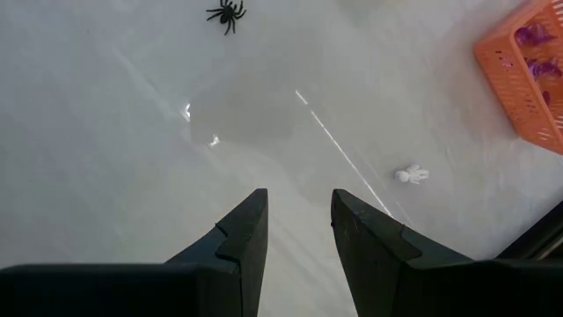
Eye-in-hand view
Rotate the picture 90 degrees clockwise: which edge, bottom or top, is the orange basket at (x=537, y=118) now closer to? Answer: Bottom
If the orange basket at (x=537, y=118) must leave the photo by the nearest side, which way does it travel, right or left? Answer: Right
